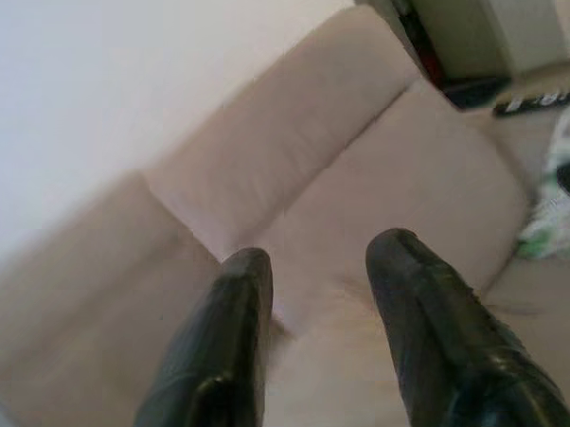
I want the one farther from the camera, pixel (248, 62) or pixel (126, 44). Answer in a sentence. Answer: The farther one is pixel (248, 62).
What's the distance between pixel (133, 120) and pixel (525, 154)? Roughly is fine. Tell me briefly. Answer: 0.84 m
Roughly how far is pixel (34, 388) from pixel (248, 62) in the actual scene? Roughly is fine. Tell me briefly. Answer: Close to 0.88 m.
How far are pixel (88, 238) and pixel (98, 125) from each other? Roughly is fine. Answer in a sentence. Answer: I'd say 0.25 m.
Give me the range from the camera to pixel (98, 125). Roughly is fine. Tell me briefly. Answer: About 0.83 m from the camera.
Say the depth of pixel (525, 154). Roughly is fine. Tell me briefly. Answer: Depth: 0.77 m.
What's the depth of pixel (133, 120) in this frame? Roughly is fine. Tell me briefly. Answer: Roughly 0.86 m.
